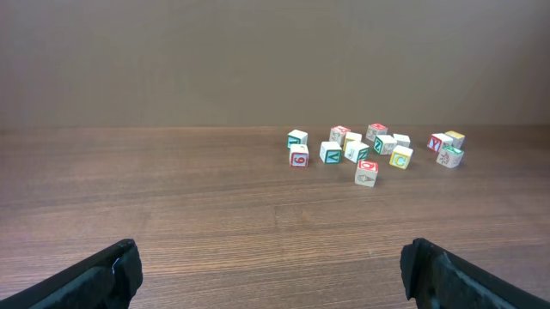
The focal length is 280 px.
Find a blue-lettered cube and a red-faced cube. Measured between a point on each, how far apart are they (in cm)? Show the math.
Blue-lettered cube: at (356, 153), depth ≈ 51.1 cm
Red-faced cube: at (298, 157), depth ≈ 48.3 cm
Offset in the image plane ≈ 10.8 cm
Depth offset = 51.1 - 48.3 = 2.8 cm
Distance = sqrt(offset in the image plane^2 + depth offset^2) = sqrt(10.8^2 + 2.8^2) = 11.2 cm
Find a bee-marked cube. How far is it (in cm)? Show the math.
Pixel: (367, 167)
Edges: (364, 184), (368, 162)
Size in pixels = sqrt((368 - 364)^2 + (184 - 162)^2) = 22 px
Real size ≈ 3.7 cm
Depth = focal length * real size / size in pixels = 280 * 3.7 / 22 = 47.1 cm
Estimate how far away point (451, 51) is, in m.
0.623
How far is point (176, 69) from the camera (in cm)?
55.1
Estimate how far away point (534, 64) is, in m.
0.673
